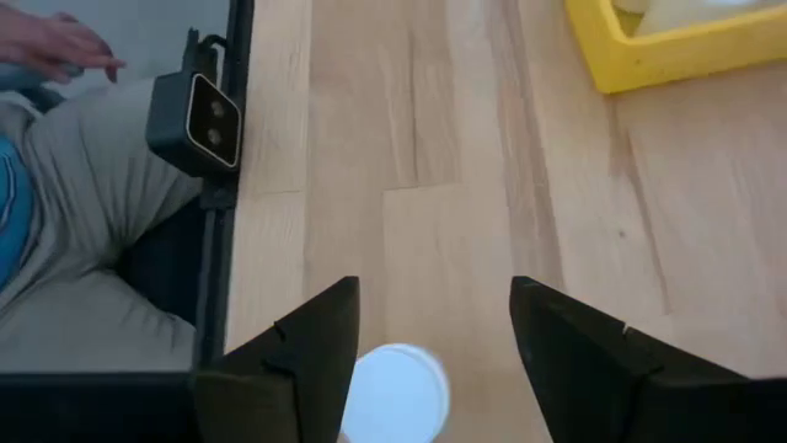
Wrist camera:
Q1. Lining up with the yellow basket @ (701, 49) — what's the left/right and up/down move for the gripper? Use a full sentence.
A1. The offset is 142 mm to the right and 67 mm up.

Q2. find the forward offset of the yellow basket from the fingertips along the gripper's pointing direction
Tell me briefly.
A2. Estimated 120 mm.

